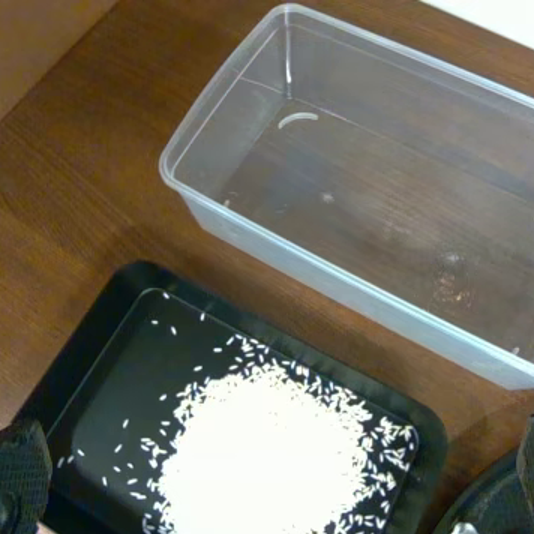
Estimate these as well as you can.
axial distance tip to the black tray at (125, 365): 24.3 centimeters
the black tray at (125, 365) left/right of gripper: left
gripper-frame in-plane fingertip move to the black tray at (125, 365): 12.9 centimeters to the left / 16.5 centimeters down
